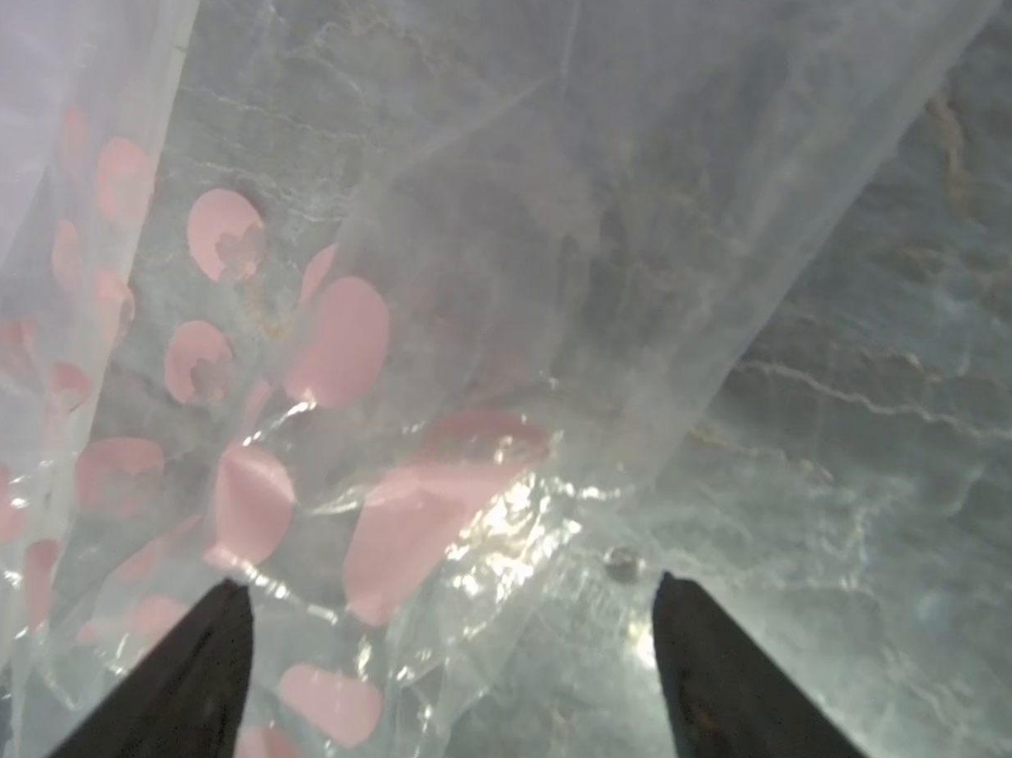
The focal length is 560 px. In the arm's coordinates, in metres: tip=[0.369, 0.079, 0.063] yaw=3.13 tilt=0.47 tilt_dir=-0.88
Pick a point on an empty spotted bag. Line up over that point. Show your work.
Empty spotted bag: pixel (412, 156)
Spot straight below the gripper: (505, 482)
Gap right in the image ~ -0.025 m
Gap up in the image ~ 0.080 m
Image right, in the arm's axes = (cos(yaw), sin(yaw)) = (cos(3.13), sin(3.13)) = (-1.000, 0.012)
Image up, in the arm's axes = (-sin(yaw), cos(yaw)) = (-0.012, -1.000)
Move = gap right * image right + gap up * image up = -0.025 * (-1.000, 0.012) + 0.080 * (-0.012, -1.000) = (0.024, -0.080) m
Target = tip + move = (0.369, 0.079) + (0.024, -0.080) = (0.393, -0.001) m
Distance to move = sqrt(0.024**2 + (-0.080)**2) = 0.084 m
Lined up to begin with (within 0.02 m)? 0.084 >= 0.02, so no
